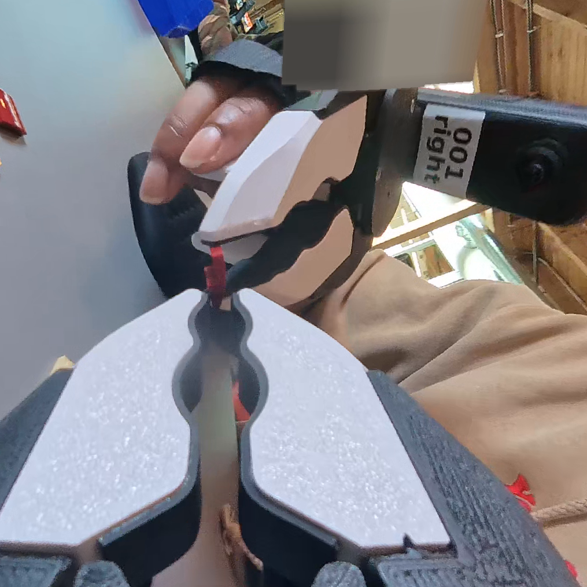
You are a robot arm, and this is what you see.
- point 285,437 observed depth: 79 mm
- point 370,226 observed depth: 226 mm
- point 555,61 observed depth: 4836 mm
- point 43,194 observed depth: 196 mm
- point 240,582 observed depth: 233 mm
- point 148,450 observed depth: 72 mm
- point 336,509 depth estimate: 68 mm
